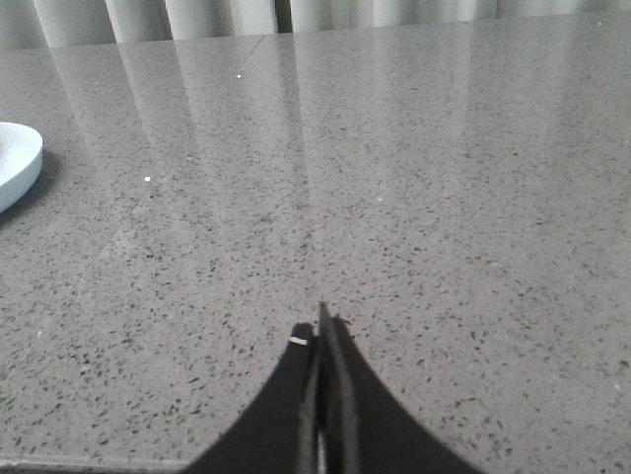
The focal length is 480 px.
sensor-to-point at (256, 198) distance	29 centimeters
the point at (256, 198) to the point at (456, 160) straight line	13 centimeters
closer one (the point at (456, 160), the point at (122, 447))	the point at (122, 447)
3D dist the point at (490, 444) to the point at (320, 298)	9 centimeters
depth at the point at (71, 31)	73 centimeters
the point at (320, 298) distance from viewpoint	21 centimeters
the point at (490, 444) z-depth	15 centimeters
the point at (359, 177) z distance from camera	31 centimeters
